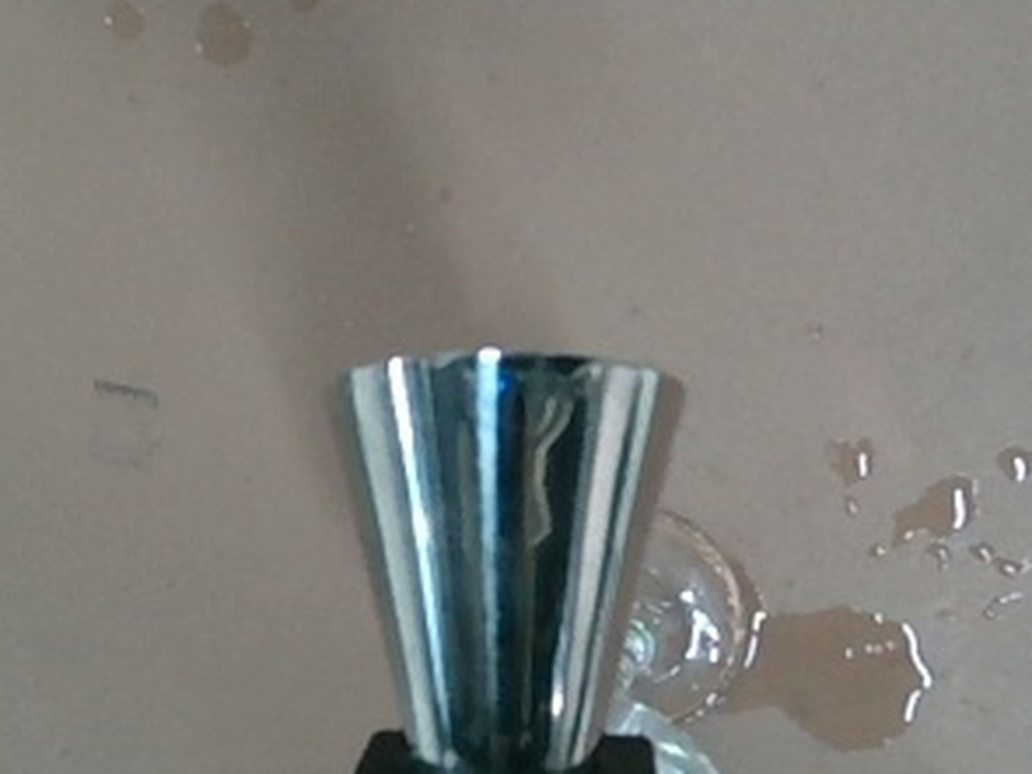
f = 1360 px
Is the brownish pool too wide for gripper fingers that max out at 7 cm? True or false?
false
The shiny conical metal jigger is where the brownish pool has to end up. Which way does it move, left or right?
left
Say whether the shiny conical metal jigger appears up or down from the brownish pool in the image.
up
